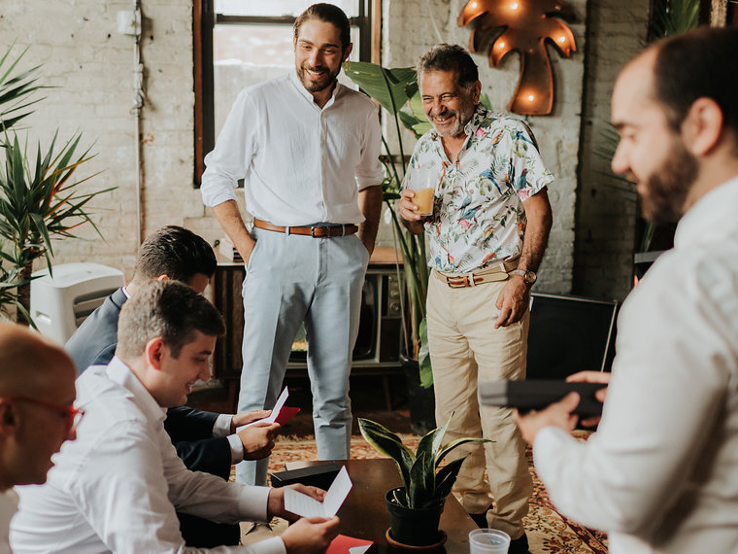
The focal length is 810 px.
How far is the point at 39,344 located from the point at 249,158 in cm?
203

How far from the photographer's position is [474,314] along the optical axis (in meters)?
3.00

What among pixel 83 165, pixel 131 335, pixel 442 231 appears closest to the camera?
pixel 131 335

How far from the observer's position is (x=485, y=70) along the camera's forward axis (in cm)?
500

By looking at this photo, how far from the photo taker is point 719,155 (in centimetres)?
103

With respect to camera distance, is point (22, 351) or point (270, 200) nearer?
point (22, 351)

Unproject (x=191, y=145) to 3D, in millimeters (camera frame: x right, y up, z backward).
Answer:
(-1064, 790, -4835)

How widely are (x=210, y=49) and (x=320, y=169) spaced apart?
219 centimetres

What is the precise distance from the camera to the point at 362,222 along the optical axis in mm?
3261

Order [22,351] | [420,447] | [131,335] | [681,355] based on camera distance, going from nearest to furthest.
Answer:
[681,355] → [22,351] → [131,335] → [420,447]

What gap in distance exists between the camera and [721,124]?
101 cm

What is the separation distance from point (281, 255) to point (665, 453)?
7.09 ft

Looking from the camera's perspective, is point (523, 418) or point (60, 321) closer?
point (523, 418)

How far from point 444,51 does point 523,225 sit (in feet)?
2.26

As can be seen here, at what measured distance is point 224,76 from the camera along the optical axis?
16.1 ft

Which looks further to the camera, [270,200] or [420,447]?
[270,200]

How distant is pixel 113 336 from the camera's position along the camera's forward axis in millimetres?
2233

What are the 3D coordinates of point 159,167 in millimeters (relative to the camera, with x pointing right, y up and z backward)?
(-1255, 655, -4820)

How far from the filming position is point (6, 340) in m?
1.12

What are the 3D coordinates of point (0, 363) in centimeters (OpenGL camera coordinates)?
(-51, -12, -109)

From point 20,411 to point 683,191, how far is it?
932 mm

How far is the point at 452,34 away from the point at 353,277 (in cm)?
246

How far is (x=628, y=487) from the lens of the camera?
979 mm
